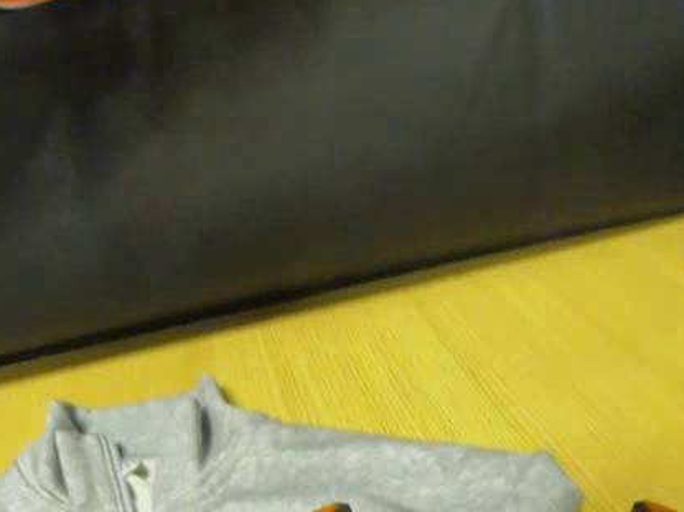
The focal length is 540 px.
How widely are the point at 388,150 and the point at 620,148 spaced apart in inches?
9.86

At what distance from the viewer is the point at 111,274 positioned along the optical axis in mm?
406

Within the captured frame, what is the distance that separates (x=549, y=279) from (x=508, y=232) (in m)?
0.07

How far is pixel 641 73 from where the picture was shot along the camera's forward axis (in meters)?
0.43

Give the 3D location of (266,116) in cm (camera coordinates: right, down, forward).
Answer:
(-6.1, -11.7, 38.0)

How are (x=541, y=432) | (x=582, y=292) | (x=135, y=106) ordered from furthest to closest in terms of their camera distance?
(x=582, y=292) > (x=135, y=106) > (x=541, y=432)

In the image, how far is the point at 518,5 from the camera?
36.8 cm

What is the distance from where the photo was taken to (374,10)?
34.9cm

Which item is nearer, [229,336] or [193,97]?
[193,97]

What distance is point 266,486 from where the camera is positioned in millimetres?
270

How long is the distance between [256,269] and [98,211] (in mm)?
148

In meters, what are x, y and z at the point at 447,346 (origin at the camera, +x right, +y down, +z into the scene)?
(0.082, 0.081, 0.403)

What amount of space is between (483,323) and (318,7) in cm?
31.1

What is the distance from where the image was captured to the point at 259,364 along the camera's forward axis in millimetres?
405

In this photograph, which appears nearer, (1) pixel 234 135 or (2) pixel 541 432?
(2) pixel 541 432

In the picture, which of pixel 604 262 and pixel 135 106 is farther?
pixel 604 262

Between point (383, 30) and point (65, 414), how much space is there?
38.1 centimetres

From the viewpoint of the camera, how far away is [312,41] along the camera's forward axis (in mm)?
355

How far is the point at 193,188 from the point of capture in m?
0.40

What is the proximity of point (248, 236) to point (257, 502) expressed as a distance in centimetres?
24.3

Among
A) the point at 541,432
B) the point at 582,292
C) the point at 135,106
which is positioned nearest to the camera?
the point at 541,432

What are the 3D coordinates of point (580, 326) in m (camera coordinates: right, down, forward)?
(0.196, 0.066, 0.399)

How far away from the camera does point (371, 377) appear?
37.9 cm
